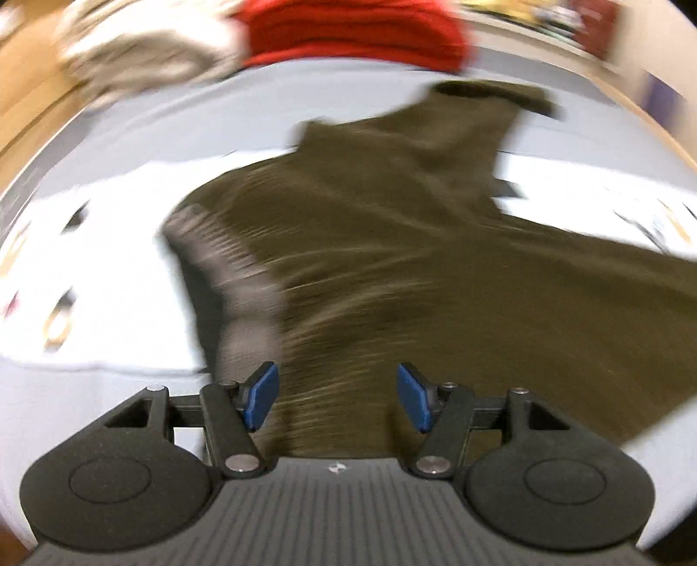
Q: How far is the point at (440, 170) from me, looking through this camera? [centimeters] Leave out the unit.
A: 36.6
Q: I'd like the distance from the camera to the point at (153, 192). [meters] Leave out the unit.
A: 0.361
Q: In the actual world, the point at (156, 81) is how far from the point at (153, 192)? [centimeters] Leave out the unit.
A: 59.9
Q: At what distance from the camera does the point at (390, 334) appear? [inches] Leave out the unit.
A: 8.7
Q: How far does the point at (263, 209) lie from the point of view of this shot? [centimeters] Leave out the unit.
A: 29.6
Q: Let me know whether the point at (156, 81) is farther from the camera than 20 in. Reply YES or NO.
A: YES
